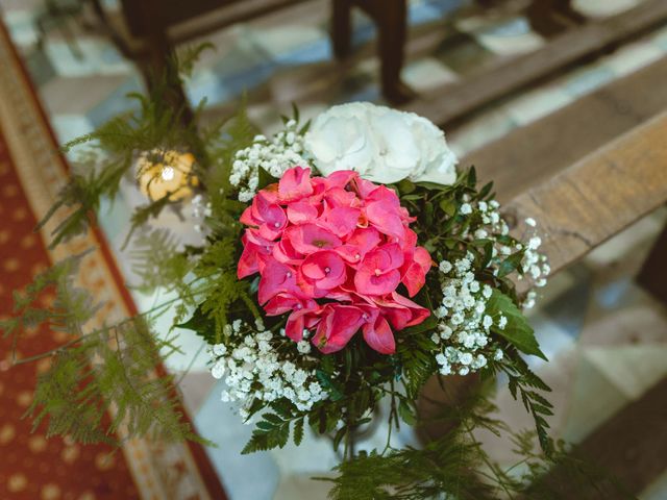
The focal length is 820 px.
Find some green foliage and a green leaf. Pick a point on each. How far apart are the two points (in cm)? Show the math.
Green foliage: pixel (529, 395), depth ≈ 70.4 cm
Green leaf: pixel (514, 324), depth ≈ 70.7 cm
Difference across the image ≈ 6.2 cm
Depth difference = 70.7 - 70.4 = 0.3 cm
Straight-line distance = √(difference across the image² + depth difference²) = √(6.2² + 0.3²) = 6.2 cm
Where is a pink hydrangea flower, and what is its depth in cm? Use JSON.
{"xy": [334, 258], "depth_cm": 63.2}
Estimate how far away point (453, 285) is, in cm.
70.6
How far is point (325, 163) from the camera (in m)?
0.73
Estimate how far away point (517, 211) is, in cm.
96.4
